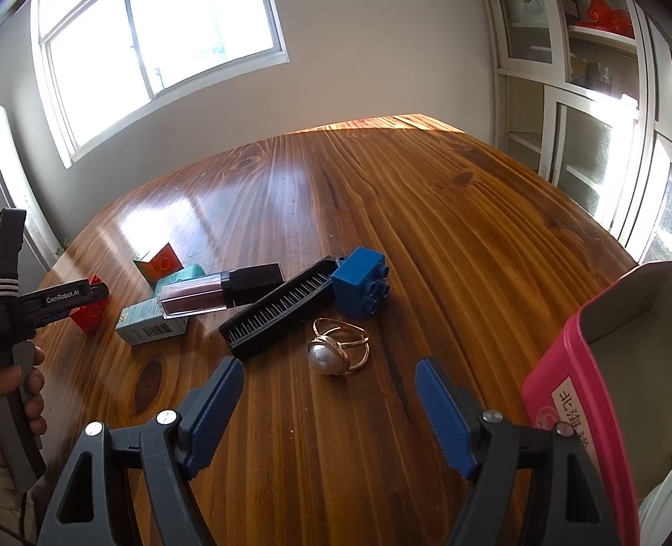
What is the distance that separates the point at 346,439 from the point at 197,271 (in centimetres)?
18.3

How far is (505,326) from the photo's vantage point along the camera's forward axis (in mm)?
150

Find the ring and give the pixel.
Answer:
[339, 351]

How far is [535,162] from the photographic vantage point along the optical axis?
1.16 metres

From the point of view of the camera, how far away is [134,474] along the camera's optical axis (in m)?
0.10

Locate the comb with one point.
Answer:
(280, 313)

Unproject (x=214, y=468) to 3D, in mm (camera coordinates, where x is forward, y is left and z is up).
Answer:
(111, 65, -104)

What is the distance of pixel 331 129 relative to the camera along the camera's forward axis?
1.923ft

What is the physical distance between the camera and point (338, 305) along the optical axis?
17.8cm

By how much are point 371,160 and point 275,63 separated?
0.93 m

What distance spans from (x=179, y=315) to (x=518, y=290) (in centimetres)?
23.9

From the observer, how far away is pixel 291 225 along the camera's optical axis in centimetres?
27.5

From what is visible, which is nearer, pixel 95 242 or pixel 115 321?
pixel 115 321

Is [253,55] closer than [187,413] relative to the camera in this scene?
No

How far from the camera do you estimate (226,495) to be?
0.325ft

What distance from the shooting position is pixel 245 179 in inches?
16.37

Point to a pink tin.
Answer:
[575,413]

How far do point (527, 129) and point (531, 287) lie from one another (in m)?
1.52

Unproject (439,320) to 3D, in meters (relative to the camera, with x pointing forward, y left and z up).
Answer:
(0.163, -0.064, -0.029)

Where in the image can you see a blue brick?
[362, 288]

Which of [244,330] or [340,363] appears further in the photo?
[244,330]
